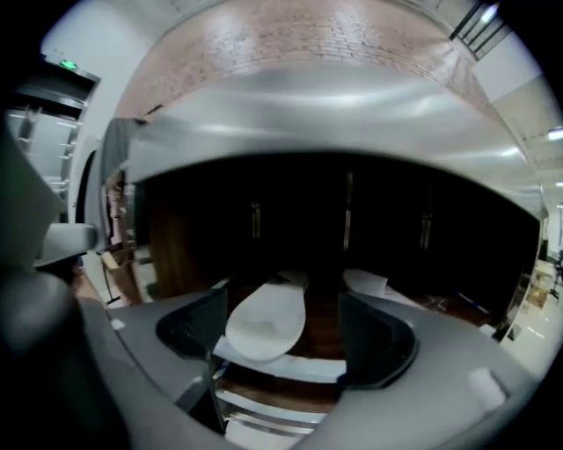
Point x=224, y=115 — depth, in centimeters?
Approximately 7.7cm.

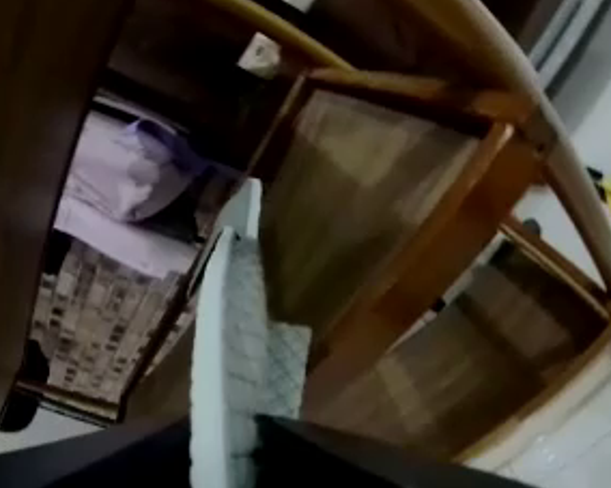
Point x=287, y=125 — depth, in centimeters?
Approximately 35.3cm.

